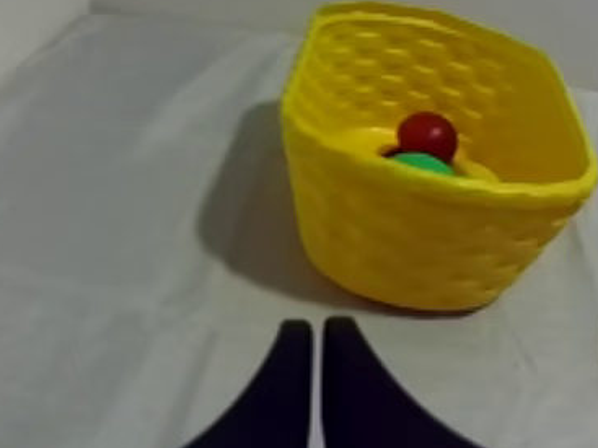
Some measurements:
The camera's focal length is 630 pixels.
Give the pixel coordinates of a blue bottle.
I can't see the blue bottle here.
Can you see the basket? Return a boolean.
true
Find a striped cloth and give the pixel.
This image doesn't seem to have a striped cloth in it.
